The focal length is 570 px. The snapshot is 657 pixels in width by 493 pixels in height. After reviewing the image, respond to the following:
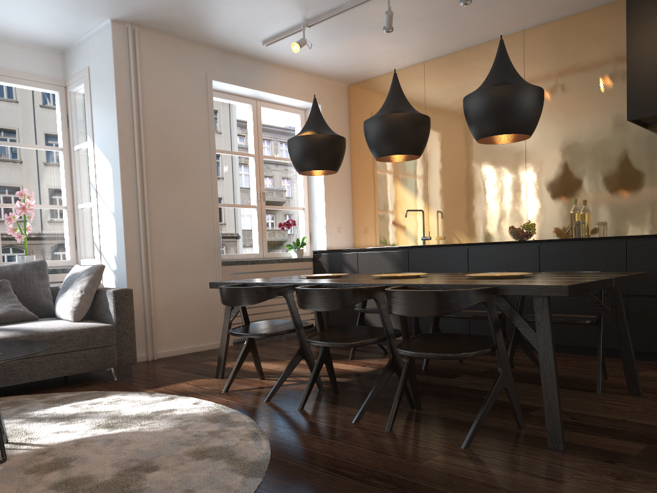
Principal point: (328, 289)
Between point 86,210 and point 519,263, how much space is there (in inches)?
1073

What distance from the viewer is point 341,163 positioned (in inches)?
155

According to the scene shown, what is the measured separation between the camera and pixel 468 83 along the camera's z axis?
5.53m

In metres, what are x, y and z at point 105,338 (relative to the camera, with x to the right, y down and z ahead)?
(-1.56, 0.35, 3.97)

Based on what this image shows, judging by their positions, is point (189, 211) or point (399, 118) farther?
point (189, 211)

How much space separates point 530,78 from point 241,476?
449cm

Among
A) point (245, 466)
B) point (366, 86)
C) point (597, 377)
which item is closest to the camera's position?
point (245, 466)

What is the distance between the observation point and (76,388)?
152 inches

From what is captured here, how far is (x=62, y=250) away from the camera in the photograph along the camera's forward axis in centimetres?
4984

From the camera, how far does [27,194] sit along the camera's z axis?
484cm

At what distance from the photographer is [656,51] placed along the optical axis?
3.99 metres

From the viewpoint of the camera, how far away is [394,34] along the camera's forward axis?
16.7 feet

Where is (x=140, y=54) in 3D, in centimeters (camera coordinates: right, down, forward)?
(-157, -196, 474)

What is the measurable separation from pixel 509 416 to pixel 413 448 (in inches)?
26.3

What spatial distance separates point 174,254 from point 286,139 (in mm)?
58768

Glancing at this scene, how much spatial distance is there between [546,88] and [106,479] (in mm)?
4692

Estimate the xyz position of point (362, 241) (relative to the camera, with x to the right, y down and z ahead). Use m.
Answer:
(0.39, -0.55, 6.61)

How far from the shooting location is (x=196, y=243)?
5.16 metres

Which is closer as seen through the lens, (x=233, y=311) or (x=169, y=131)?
(x=233, y=311)

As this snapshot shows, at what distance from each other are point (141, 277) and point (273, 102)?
251 cm

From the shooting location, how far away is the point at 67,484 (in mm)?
2150

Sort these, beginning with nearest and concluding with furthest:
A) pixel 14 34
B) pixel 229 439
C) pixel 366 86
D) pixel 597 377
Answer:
pixel 229 439
pixel 597 377
pixel 14 34
pixel 366 86

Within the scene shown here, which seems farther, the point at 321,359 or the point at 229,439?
the point at 321,359
